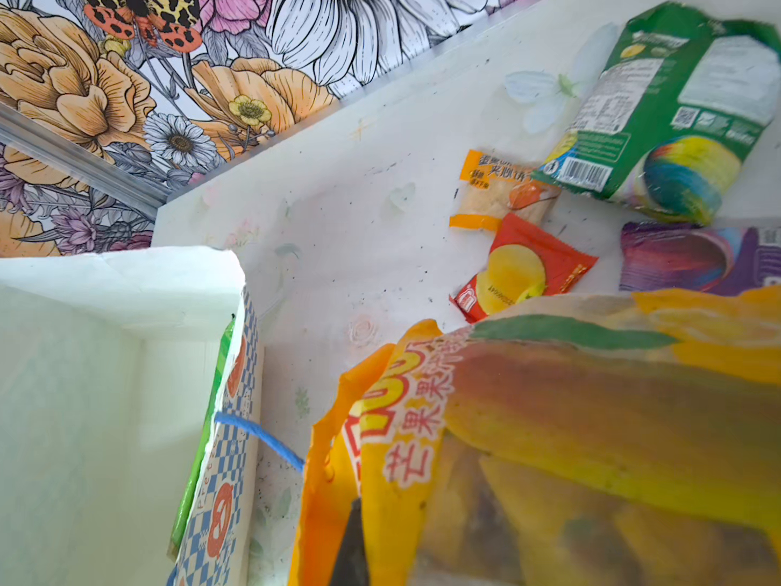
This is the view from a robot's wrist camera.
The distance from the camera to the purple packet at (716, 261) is 23.8 cm.
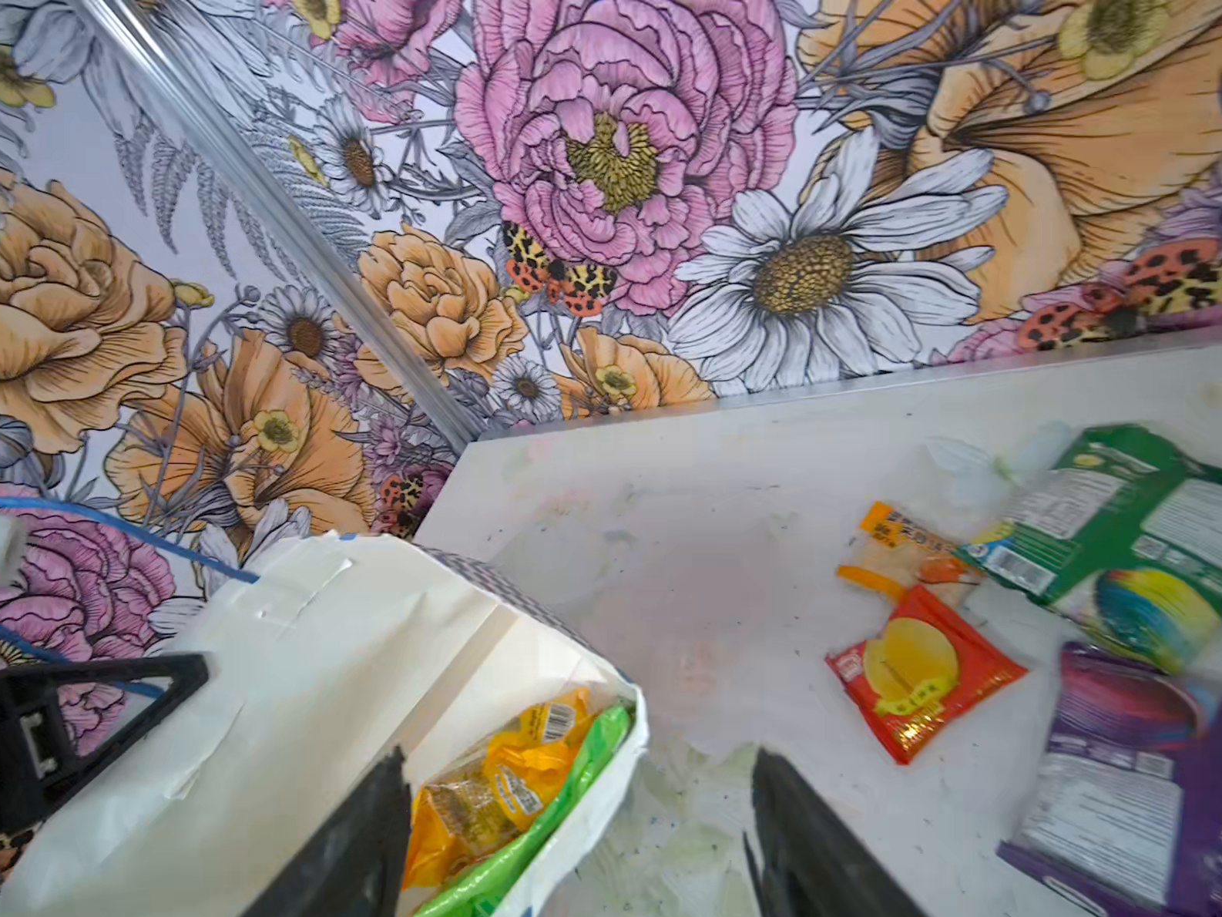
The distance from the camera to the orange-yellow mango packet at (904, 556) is 43.2 cm.
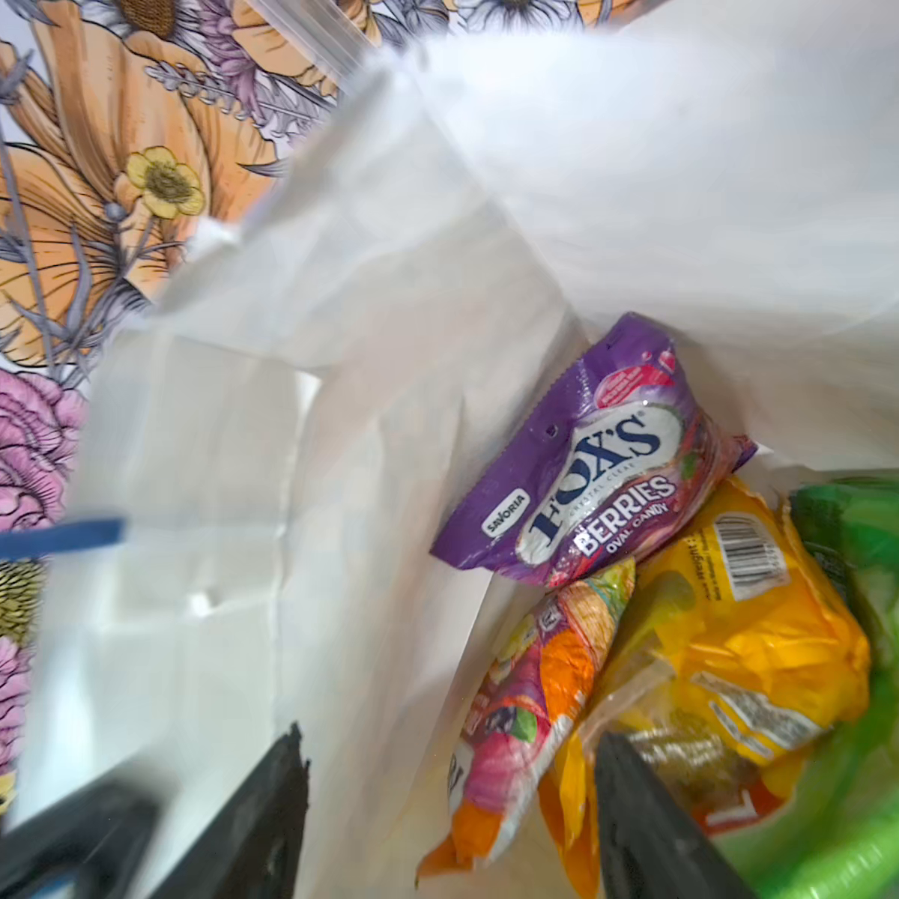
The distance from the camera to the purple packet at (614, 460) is 21.0 cm.
